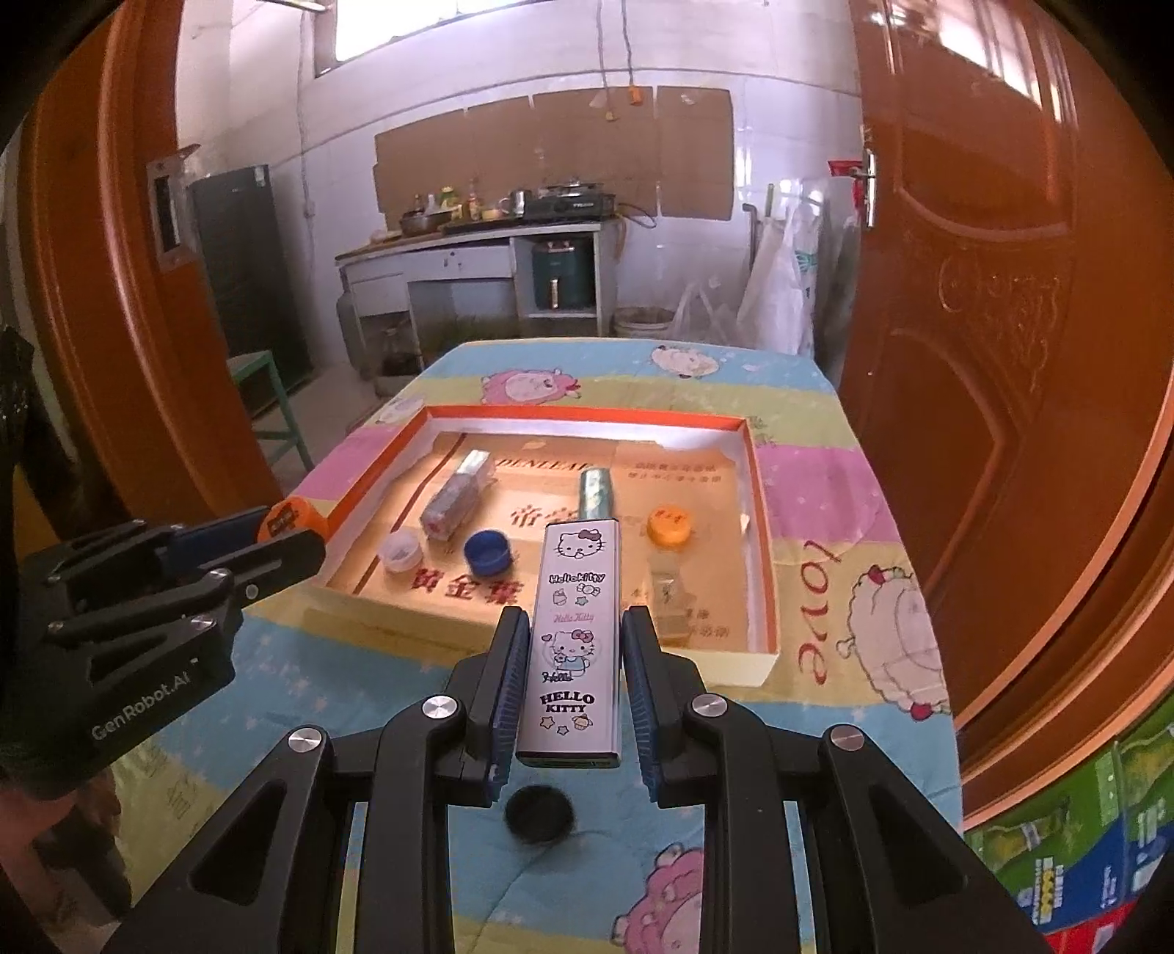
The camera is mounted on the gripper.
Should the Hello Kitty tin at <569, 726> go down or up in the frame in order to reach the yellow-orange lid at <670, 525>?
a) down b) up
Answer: b) up
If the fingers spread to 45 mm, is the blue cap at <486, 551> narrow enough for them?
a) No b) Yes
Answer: b) Yes
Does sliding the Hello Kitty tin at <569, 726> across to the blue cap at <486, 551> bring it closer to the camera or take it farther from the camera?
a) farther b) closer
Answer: a) farther
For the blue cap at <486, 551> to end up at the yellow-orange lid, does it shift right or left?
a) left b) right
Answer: b) right
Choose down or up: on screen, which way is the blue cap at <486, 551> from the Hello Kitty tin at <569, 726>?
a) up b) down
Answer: a) up
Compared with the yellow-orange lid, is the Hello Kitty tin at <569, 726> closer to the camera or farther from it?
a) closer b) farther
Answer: a) closer
